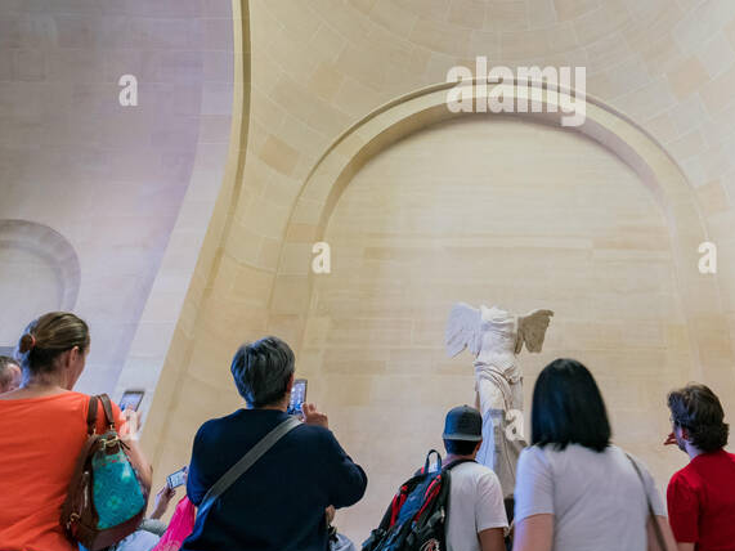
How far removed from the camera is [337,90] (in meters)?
10.1

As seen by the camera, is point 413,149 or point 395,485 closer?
point 395,485

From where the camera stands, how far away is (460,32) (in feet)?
34.3

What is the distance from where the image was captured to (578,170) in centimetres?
1003

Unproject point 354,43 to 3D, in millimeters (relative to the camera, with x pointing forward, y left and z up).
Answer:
(10139, 146, 2751)

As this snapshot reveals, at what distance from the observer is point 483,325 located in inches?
286

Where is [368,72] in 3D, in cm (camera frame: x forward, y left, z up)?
(1022, -2, 242)

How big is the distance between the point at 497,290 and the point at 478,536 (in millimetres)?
6421

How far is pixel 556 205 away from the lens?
986 centimetres

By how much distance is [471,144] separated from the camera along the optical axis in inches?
404

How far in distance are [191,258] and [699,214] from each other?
5.43 meters

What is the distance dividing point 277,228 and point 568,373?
6990mm

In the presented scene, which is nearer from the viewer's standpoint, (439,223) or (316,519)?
(316,519)

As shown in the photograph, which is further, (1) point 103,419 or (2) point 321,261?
(2) point 321,261

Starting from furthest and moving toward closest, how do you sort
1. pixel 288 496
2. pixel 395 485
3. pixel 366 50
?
pixel 366 50 → pixel 395 485 → pixel 288 496

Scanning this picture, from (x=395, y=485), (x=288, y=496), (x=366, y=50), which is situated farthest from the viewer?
(x=366, y=50)

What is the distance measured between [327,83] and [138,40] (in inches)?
80.6

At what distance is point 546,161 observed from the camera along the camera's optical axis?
398 inches

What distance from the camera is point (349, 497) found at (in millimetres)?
2920

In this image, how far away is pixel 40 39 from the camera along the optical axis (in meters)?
9.84

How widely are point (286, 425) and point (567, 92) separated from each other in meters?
8.17

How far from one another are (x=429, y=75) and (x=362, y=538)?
5293 mm

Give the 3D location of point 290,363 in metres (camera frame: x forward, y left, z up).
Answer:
(3.04, 0.24, -0.28)
